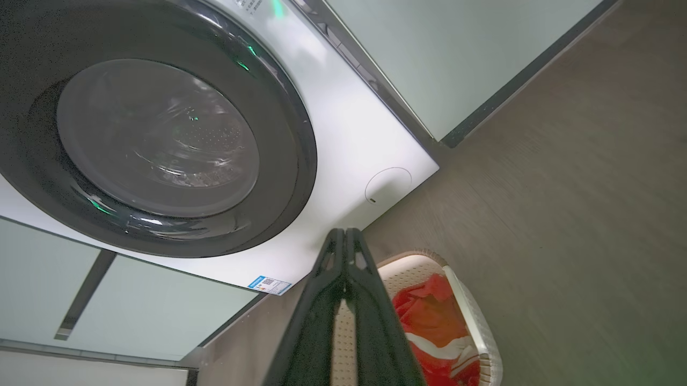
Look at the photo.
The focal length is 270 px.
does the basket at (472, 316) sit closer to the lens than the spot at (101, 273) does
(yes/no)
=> yes
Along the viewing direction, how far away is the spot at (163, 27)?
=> 31.5 cm
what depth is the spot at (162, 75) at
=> 37.0 cm
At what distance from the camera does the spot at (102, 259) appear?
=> 56.5 cm
